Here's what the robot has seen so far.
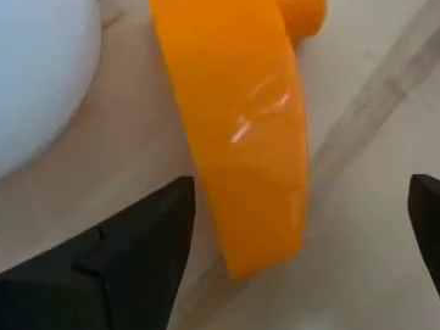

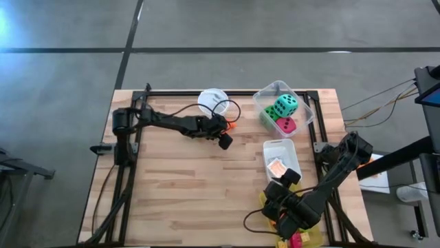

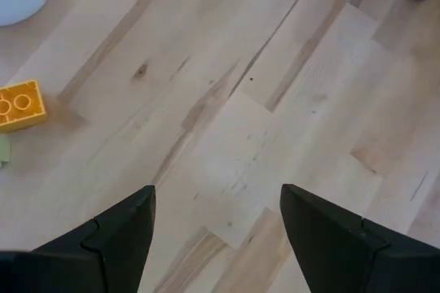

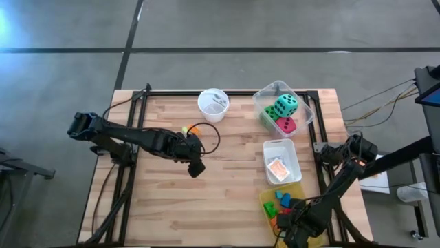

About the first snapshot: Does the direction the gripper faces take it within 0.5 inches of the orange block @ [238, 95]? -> nope
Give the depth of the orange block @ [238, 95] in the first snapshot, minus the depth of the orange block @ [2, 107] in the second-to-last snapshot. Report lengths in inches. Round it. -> -4
